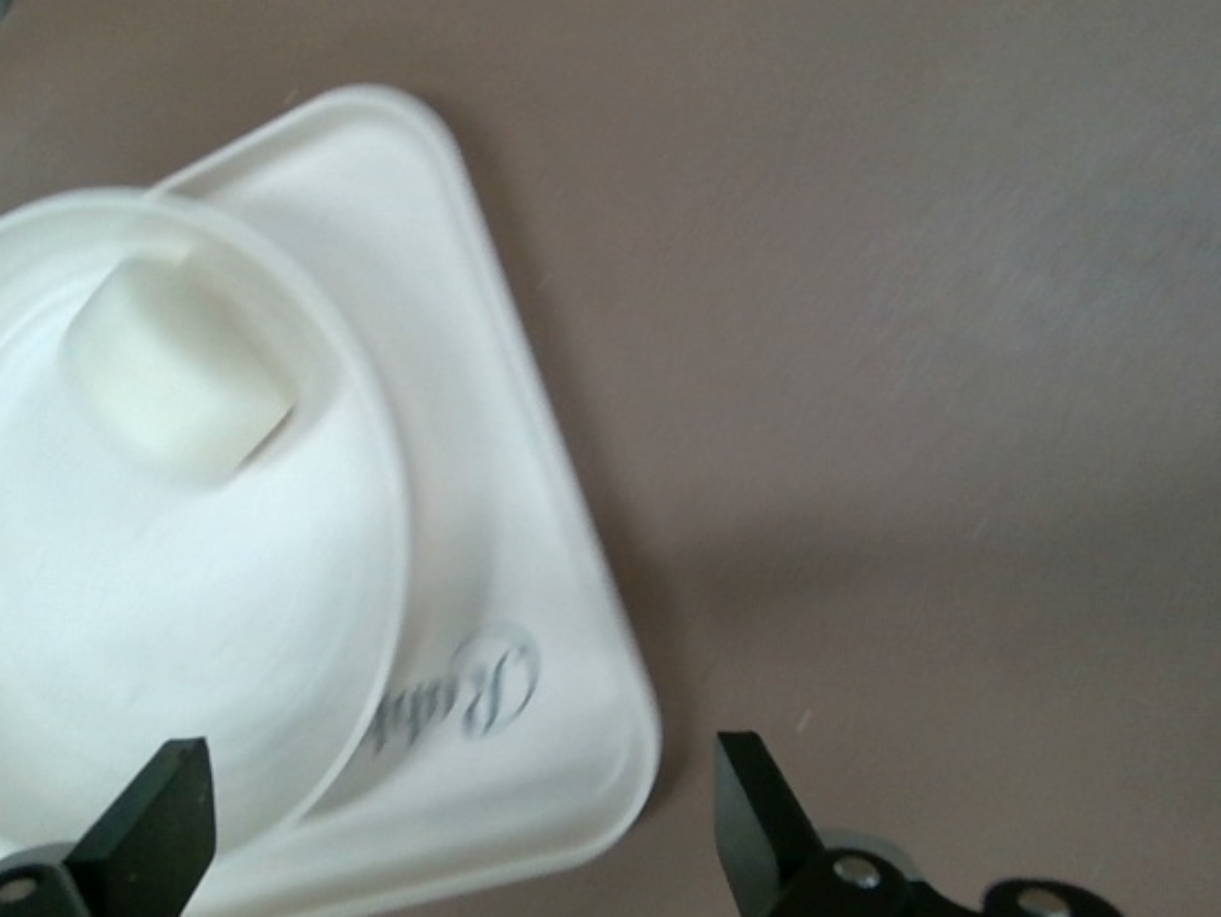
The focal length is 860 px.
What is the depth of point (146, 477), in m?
0.26
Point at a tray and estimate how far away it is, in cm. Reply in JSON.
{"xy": [516, 569], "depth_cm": 23.3}
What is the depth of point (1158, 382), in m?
0.20
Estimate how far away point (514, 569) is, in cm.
23.3
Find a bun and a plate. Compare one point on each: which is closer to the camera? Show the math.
Bun: pixel (175, 371), depth ~ 22.7 cm
Plate: pixel (31, 613), depth ~ 27.6 cm
Depths: 22.7 < 27.6
Answer: bun
